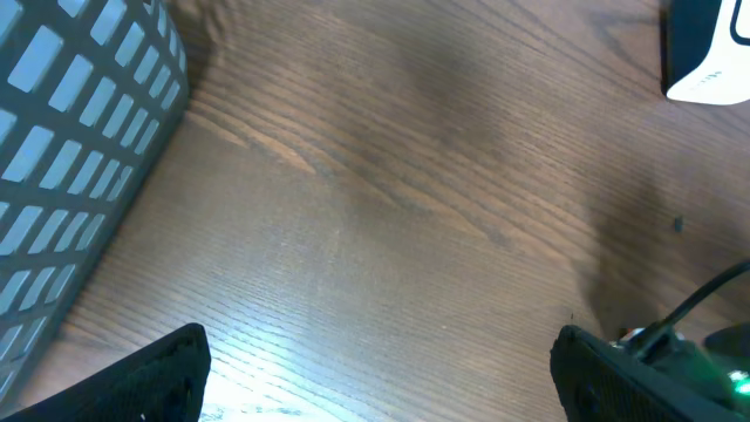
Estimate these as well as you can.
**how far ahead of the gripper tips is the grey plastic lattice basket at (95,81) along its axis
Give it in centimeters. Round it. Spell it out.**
thirteen centimetres

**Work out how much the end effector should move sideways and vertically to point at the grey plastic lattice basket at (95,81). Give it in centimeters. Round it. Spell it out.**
fifteen centimetres left; five centimetres up

